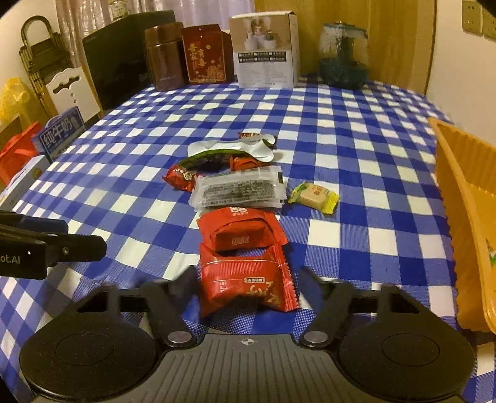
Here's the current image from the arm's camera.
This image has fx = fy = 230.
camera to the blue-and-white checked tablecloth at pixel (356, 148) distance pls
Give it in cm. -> 28.0 cm
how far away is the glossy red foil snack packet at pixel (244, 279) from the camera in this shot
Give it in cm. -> 14.0 cm
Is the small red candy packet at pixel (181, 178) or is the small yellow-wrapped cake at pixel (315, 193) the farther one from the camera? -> The small red candy packet
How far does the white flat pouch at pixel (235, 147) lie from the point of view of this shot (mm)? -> 258 mm
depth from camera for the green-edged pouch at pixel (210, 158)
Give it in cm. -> 26.4 cm
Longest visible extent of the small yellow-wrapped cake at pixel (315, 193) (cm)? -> 4.7 cm
